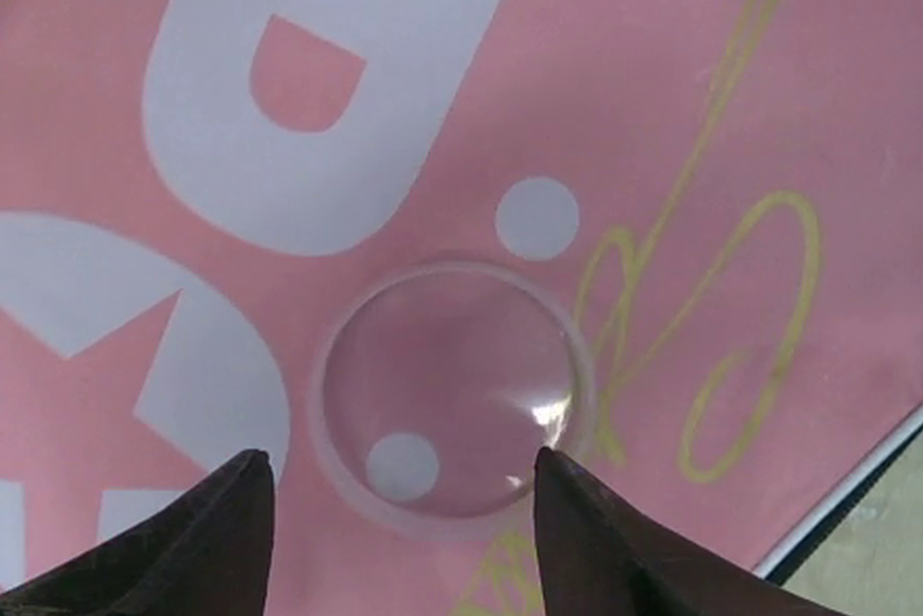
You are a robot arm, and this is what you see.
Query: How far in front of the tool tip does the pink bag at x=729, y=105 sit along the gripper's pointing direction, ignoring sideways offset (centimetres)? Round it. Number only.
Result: 8
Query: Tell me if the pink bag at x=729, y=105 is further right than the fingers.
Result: Yes
